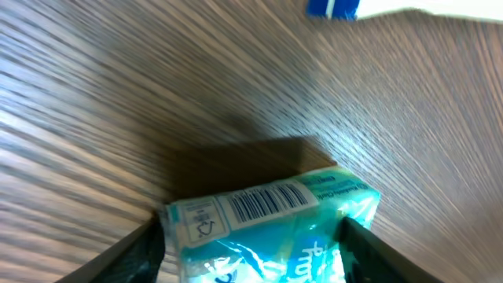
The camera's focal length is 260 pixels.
What is the position of the barcode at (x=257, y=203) expressed in the camera frame? Axes: x right, y down, z forward. Answer in centimeters.
Answer: (0.2, 2.1, 8.9)
so where's the packet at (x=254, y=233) relative to the camera? x, y, z please, in centimeters, axes x right, y down, z forward.
Answer: (0.1, 2.9, 8.0)
